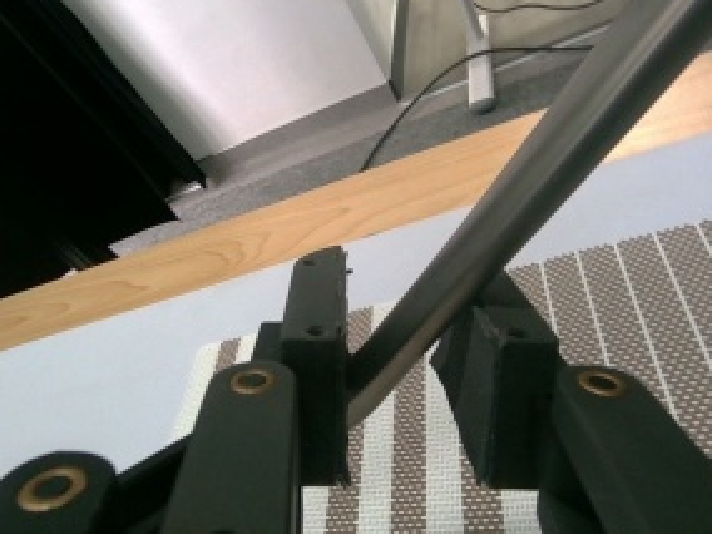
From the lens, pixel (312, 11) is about 153.3 centimeters away.
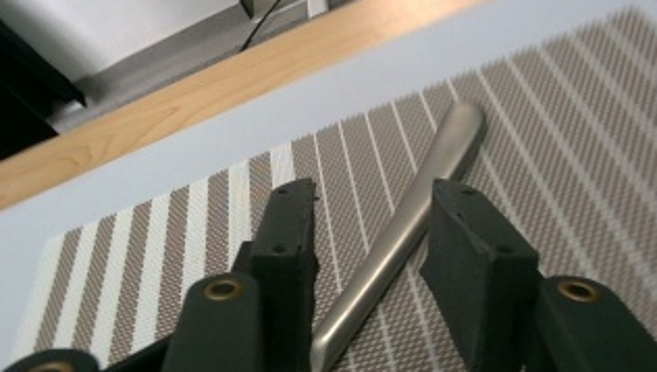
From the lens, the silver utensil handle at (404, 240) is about 15.9 centimeters away.
